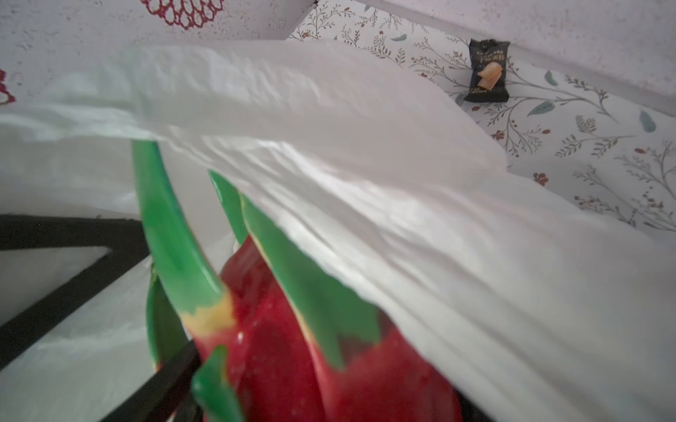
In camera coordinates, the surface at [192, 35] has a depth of 442 mm.
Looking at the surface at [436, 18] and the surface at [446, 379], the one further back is the surface at [436, 18].
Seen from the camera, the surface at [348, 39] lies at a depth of 475 mm.
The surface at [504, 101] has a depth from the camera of 324 mm.
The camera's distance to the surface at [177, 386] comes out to 70 mm.
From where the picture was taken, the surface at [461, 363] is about 89 mm away.
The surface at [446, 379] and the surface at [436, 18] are 527 mm apart.
